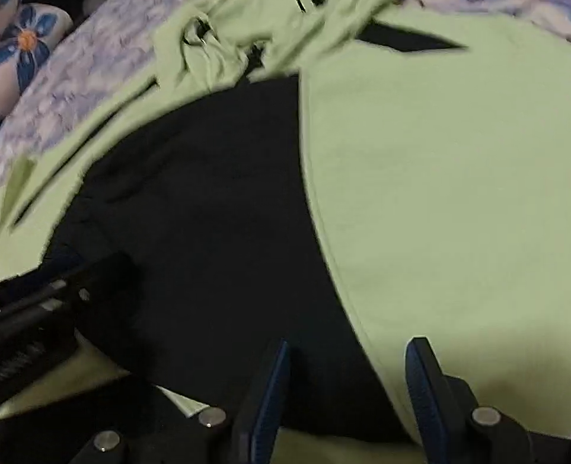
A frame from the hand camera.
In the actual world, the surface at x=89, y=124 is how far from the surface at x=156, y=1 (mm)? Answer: around 356 mm
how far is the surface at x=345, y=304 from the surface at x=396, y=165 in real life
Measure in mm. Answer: around 70 mm
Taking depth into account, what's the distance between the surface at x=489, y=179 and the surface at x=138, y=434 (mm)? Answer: around 191 mm
